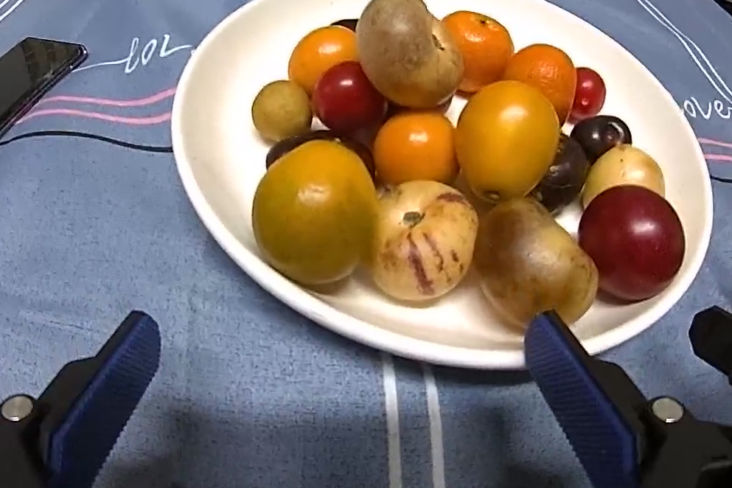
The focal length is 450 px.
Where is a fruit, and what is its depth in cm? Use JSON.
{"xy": [633, 234], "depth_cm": 12.3}
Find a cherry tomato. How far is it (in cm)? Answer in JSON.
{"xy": [346, 101], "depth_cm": 17.2}
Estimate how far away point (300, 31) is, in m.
0.251
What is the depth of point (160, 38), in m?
0.256
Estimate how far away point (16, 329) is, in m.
0.137
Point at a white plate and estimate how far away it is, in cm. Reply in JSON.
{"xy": [220, 151], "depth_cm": 18.3}
